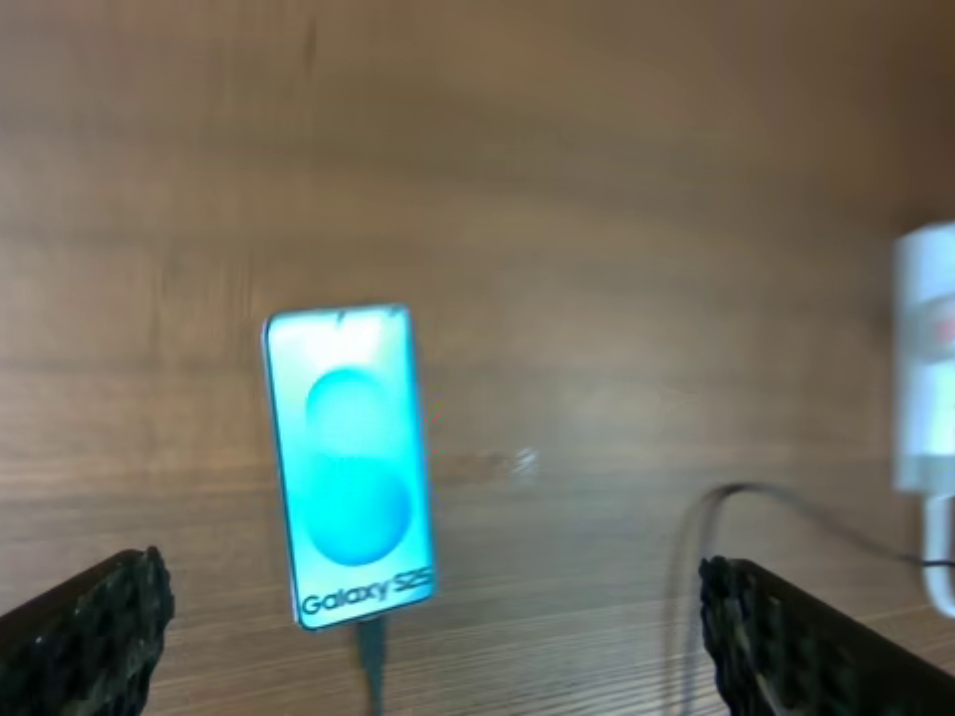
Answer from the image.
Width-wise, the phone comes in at sixty-nine millimetres.
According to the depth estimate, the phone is two hundred ninety-nine millimetres from the camera.
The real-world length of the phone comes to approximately one hundred forty-four millimetres.
